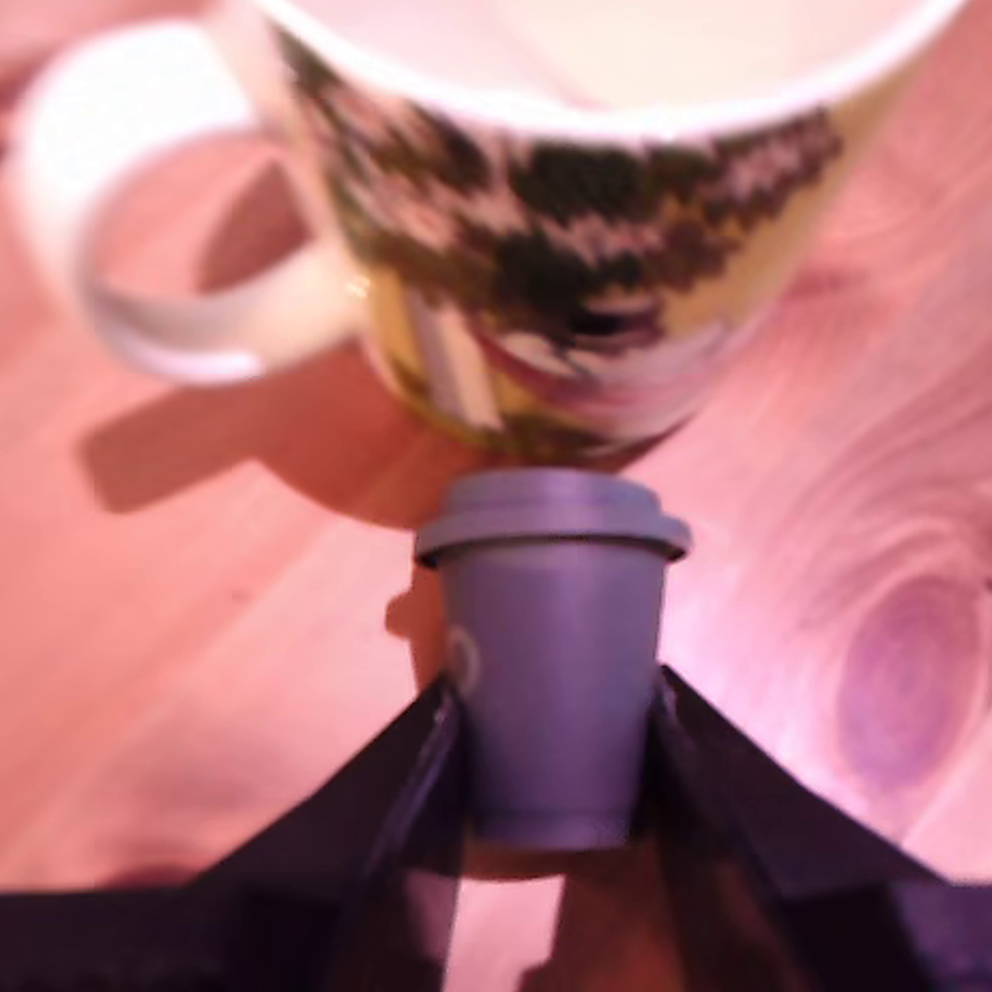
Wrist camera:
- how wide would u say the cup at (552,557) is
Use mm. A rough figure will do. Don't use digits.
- Twenty-six millimetres.
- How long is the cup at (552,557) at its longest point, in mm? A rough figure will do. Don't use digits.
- Forty-four millimetres.
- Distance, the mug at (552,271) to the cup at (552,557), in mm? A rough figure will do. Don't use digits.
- Thirty-two millimetres.
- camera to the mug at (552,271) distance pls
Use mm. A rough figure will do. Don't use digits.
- One hundred one millimetres.
